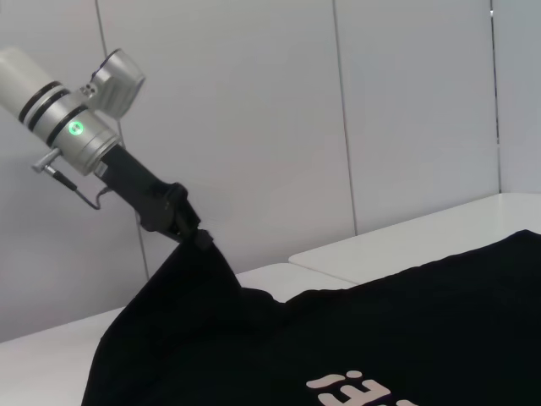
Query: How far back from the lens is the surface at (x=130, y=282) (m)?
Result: 0.788 m.
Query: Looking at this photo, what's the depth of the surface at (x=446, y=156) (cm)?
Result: 107.4 cm.
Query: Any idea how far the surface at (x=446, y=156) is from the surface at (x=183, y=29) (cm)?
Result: 59.9 cm.
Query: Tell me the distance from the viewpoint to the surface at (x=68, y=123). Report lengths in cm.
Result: 52.3 cm.
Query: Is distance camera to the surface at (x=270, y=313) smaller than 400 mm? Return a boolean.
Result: False
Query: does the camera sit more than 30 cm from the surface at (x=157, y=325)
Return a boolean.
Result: True
